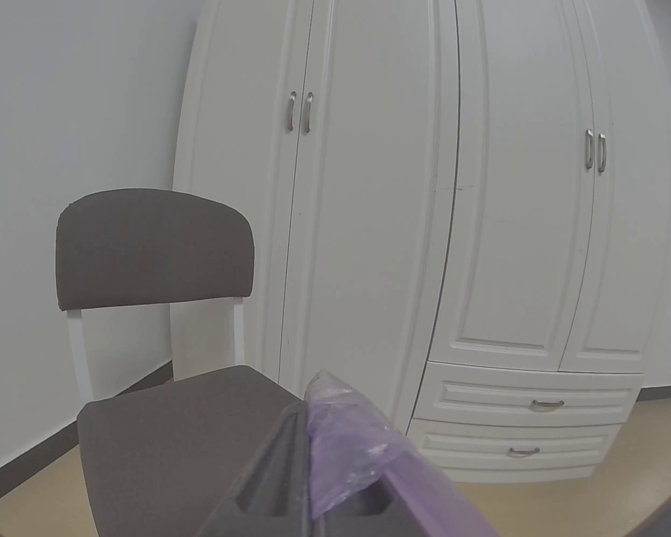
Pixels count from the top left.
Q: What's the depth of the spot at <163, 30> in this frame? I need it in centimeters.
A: 73.3 cm
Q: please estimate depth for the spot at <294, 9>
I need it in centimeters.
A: 61.3 cm
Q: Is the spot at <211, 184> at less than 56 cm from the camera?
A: no
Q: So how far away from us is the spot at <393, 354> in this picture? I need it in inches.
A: 28.2 in
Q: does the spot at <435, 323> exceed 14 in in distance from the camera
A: yes
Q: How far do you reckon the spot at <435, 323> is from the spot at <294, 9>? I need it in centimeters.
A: 95.8 cm
